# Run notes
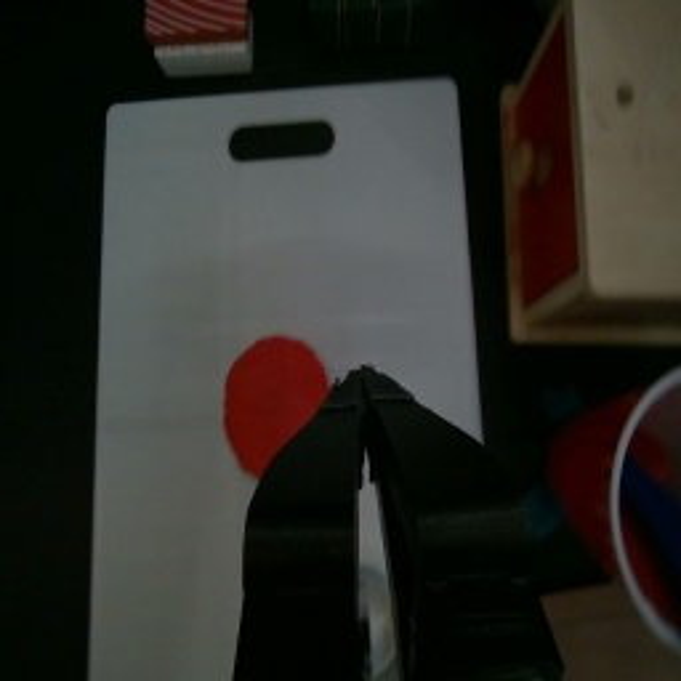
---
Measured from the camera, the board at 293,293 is 305 mm away.
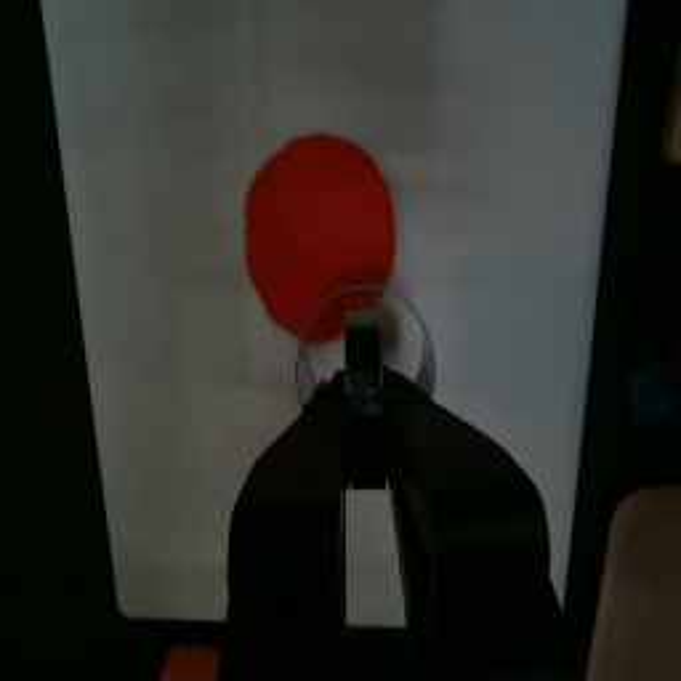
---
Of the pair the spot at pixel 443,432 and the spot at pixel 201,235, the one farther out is the spot at pixel 201,235.
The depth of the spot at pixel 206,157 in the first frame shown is 317 mm.
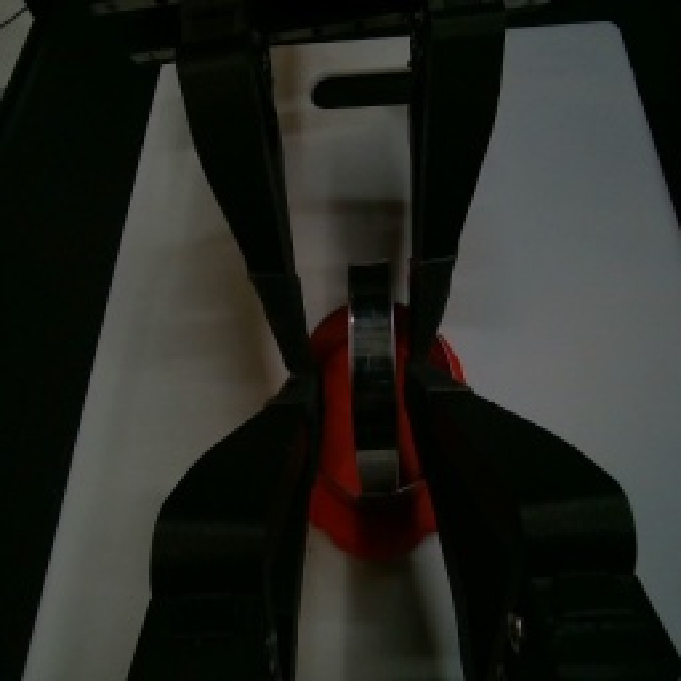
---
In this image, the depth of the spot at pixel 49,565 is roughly 163 mm.
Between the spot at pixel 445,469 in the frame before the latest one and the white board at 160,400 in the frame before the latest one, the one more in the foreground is the spot at pixel 445,469 in the frame before the latest one.
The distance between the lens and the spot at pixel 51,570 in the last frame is 163 mm.
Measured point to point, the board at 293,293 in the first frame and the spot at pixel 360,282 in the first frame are 49 mm apart.
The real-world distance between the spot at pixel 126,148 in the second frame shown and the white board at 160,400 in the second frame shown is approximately 107 mm.
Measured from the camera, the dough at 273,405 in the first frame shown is 289 mm away.
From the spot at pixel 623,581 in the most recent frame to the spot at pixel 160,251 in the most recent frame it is 202 mm.
